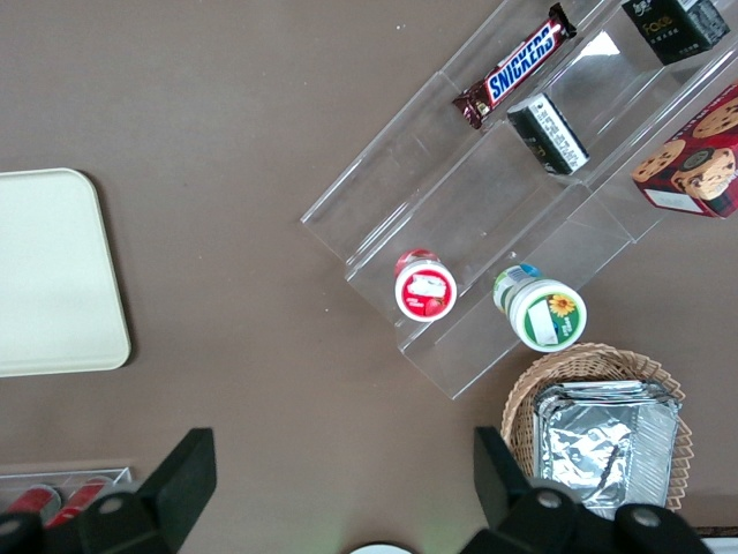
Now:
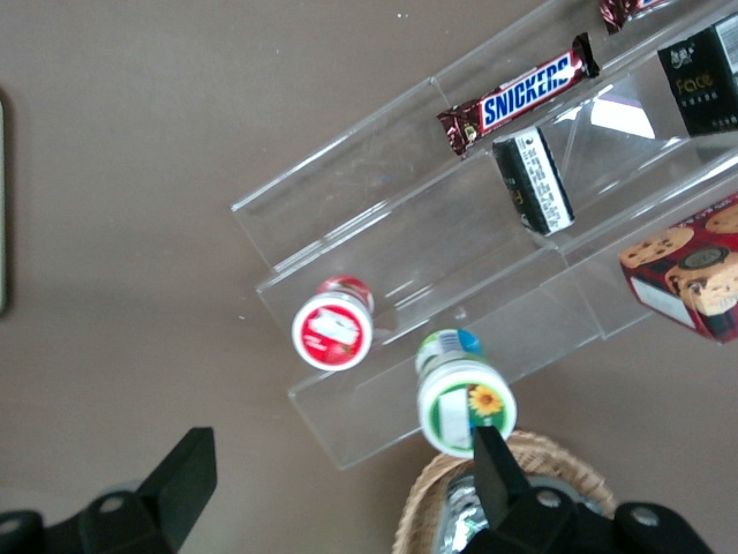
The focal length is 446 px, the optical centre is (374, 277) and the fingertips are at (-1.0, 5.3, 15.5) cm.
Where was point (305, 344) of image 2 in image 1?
[407, 305]
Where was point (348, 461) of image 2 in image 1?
[456, 391]
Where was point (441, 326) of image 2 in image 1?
[502, 268]
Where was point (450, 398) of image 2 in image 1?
[536, 309]
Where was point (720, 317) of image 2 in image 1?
[718, 199]
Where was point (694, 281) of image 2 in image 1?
[693, 177]
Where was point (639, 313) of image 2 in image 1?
[657, 215]
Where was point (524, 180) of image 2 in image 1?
[542, 137]
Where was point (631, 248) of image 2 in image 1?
[639, 167]
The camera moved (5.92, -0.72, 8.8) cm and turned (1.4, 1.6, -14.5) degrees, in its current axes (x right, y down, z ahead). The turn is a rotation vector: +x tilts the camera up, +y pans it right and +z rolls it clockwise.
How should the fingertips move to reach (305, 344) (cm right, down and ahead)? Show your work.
Match in image 1: (407, 305)
Lens distortion: small
Corrected for the turn = (407, 305) rotated by (-1.4, -1.6, 14.5) degrees = (385, 322)
Disparity in x = 385 − 305 = 80 px
Pixels from centre = 385 − 374 = 11 px
Depth = (focal length × move right − pixels from centre × move ahead) / disparity = (446 × 5.92 − 11 × 8.8) / 80 = (2640.32 − 96.8) / 80 = 2543.52 / 80 = 31.8 cm
Right of the camera = (x − centre x) × depth / focal length = (305 − 374) × 31.8 / 446 = -4.9 cm
Down from the camera = (y − centre y) × depth / focal length = (344 − 277) × 31.8 / 446 = 4.8 cm
Offset = (right, down, depth) − fingertips = (-4.9, 4.8, 31.8) − (-1.0, 5.3, 15.5) = (-3.9, -0.5, 16.3) cm
Between the fingers? no
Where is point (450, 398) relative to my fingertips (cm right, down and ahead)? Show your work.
Match in image 1: (536, 309)
Lens distortion: small
Corrected for the turn = (536, 309) rotated by (-1.4, -1.6, 14.5) degrees = (508, 357)
Disparity in x = 508 − 450 = 58 px
Pixels from centre = 508 − 374 = 134 px
Depth = (focal length × move right − pixels from centre × move ahead) / disparity = (446 × 5.92 − 134 × 8.8) / 58 = (2640.32 − 1179.2) / 58 = 1461.12 / 58 = 25.2 cm
Right of the camera = (x − centre x) × depth / focal length = (450 − 374) × 25.2 / 446 = 4.3 cm
Down from the camera = (y − centre y) × depth / focal length = (398 − 277) × 25.2 / 446 = 6.8 cm
Offset = (right, down, depth) − fingertips = (4.3, 6.8, 25.2) − (-1.0, 5.3, 15.5) = (5.3, 1.5, 9.7) cm
Between the fingers? no
